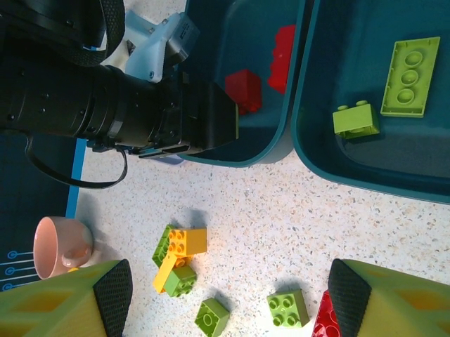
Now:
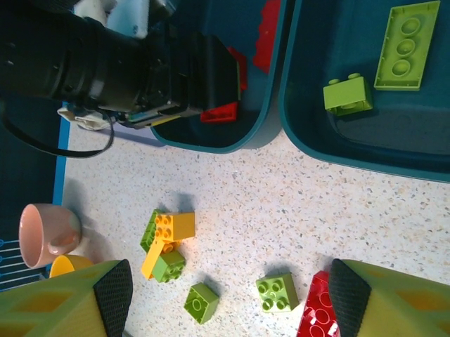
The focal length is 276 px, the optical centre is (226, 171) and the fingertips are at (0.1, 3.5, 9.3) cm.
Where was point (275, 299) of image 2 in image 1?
[286, 315]
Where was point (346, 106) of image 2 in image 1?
[354, 130]
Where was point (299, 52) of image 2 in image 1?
[311, 80]
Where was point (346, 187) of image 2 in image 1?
[355, 206]
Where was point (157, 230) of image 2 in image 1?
[171, 245]
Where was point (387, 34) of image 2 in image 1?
[392, 65]
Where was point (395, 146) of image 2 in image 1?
[401, 168]
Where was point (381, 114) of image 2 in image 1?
[387, 138]
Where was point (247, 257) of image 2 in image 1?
[258, 273]
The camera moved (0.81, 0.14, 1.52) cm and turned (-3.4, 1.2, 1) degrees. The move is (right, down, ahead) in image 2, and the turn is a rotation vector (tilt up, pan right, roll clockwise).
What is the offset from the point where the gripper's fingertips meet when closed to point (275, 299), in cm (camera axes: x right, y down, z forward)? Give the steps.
Same point in image 1: (286, 315)
Lens distortion: small
Corrected for the turn = (286, 315) rotated by (3.4, -1.2, -1) degrees = (281, 293)
Parallax in x = 281 - 275 = 6 px, too small to triangulate
Depth by eye ~ 26.6 cm
Right of the camera ~ 4.8 cm
Down from the camera ~ 12.5 cm
Offset = (right, down, depth) - fingertips = (4.8, 12.5, 26.6) - (0.1, 3.5, 9.3) = (4.7, 9.0, 17.3) cm
Between the fingers? no
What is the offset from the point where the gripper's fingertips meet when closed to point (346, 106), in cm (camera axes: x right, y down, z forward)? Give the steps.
Same point in image 1: (354, 130)
Lens distortion: small
Corrected for the turn = (354, 130) rotated by (3.4, -1.2, -1) degrees = (348, 111)
Parallax in y = 111 - 106 = 5 px, too small to triangulate
Depth by eye ~ 23.1 cm
Right of the camera = (x - centre x) * depth / focal length = (346 - 226) * 23.1 / 276 = 10.0 cm
Down from the camera = (y - centre y) * depth / focal length = (106 - 171) * 23.1 / 276 = -5.4 cm
Offset = (right, down, depth) - fingertips = (10.0, -5.4, 23.1) - (0.1, 3.5, 9.3) = (9.9, -8.9, 13.8) cm
Between the fingers? no
